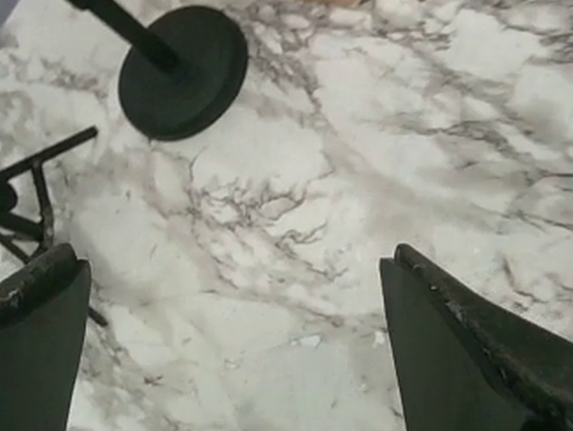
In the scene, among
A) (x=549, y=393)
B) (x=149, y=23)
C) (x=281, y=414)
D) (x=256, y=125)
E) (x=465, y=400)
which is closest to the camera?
(x=549, y=393)

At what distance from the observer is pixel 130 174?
51.0 cm

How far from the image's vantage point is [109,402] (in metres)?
0.456

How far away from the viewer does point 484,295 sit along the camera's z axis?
0.370 meters

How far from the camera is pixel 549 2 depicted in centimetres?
40.3

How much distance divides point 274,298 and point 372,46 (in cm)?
17.6

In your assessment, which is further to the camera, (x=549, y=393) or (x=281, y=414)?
(x=281, y=414)

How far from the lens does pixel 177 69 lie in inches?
19.54

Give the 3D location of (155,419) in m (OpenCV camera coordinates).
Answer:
(-0.083, 0.128, 0.437)

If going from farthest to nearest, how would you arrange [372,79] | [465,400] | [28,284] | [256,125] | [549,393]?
[256,125], [372,79], [28,284], [465,400], [549,393]

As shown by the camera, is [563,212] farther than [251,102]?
No

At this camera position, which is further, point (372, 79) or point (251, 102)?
point (251, 102)

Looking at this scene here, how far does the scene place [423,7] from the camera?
44.0 cm

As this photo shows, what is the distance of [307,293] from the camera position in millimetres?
416

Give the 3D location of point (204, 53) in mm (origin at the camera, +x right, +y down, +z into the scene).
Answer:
(-60, -118, 491)

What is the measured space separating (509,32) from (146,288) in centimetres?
28.6

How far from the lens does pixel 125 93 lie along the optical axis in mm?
519

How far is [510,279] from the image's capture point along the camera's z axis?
366 mm

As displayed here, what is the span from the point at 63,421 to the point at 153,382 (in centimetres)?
32.3

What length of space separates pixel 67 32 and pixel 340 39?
273mm

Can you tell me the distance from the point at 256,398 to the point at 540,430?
35.6 centimetres

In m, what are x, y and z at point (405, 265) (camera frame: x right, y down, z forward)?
(0.022, 0.009, 0.130)
